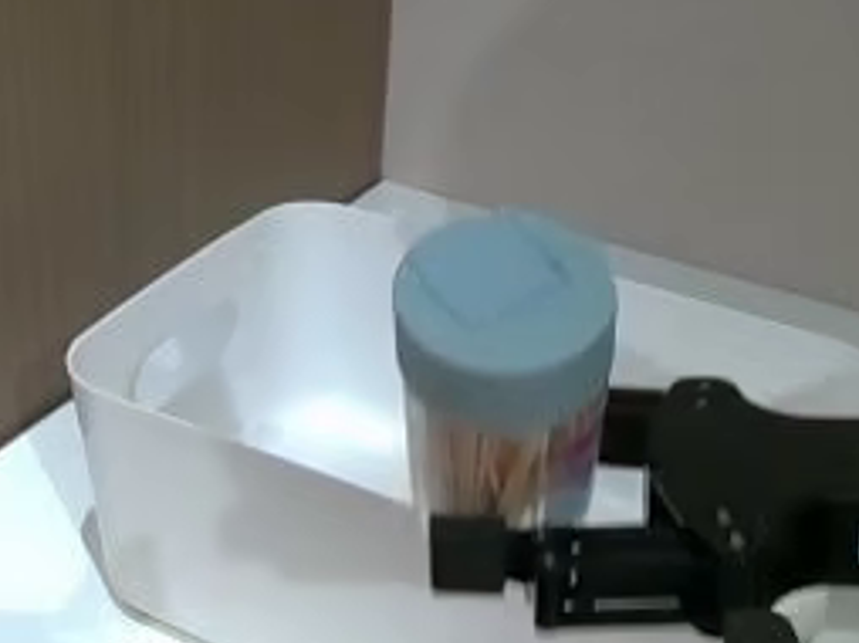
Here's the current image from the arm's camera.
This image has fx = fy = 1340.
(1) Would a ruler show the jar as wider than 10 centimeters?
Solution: no
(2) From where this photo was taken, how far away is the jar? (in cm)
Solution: 31.3
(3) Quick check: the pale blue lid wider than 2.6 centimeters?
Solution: yes
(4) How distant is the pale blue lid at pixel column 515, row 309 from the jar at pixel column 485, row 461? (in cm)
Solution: 3.7
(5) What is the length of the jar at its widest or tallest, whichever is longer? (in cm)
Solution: 7.3
